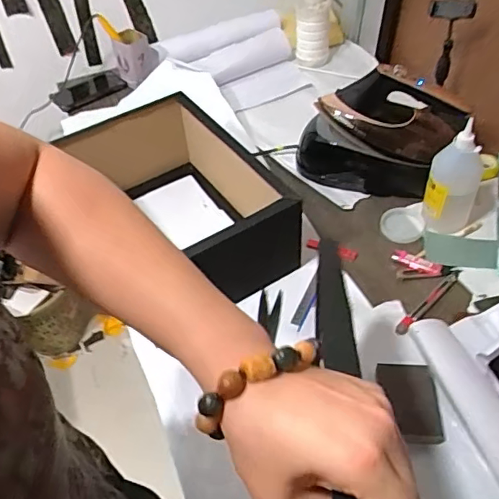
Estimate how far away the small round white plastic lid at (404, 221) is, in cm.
90.6
